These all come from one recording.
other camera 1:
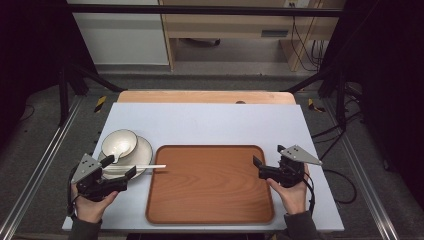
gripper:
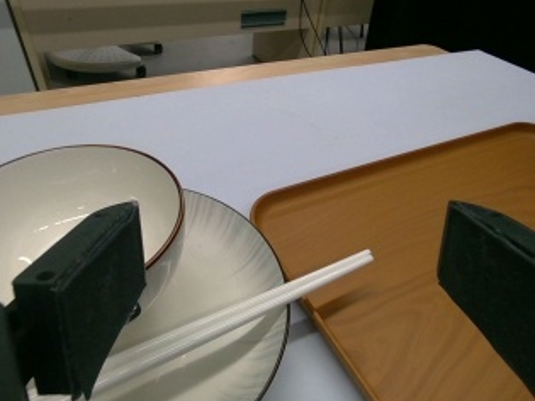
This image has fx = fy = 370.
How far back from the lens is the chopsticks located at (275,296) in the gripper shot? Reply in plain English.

From where the picture was taken, the chopsticks located at (275,296) in the gripper shot is about 0.193 m away.

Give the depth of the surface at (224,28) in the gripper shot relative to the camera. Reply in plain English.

The photo places the surface at (224,28) in the gripper shot at a depth of 1.401 m.

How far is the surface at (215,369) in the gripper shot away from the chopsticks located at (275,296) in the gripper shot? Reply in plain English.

The distance of the surface at (215,369) in the gripper shot from the chopsticks located at (275,296) in the gripper shot is about 0.048 m.

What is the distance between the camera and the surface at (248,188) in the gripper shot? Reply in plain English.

The distance from the camera to the surface at (248,188) in the gripper shot is 0.310 m.

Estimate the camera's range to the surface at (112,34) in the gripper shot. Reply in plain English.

The surface at (112,34) in the gripper shot sits 1.206 m from the camera.

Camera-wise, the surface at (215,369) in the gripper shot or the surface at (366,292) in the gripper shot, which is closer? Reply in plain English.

In the depth comparison of the surface at (215,369) in the gripper shot and the surface at (366,292) in the gripper shot, the closer one is the surface at (215,369) in the gripper shot.

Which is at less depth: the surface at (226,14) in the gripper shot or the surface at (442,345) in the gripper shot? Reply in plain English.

Checking the surface at (226,14) in the gripper shot against the surface at (442,345) in the gripper shot, the one with less depth is the surface at (442,345) in the gripper shot.

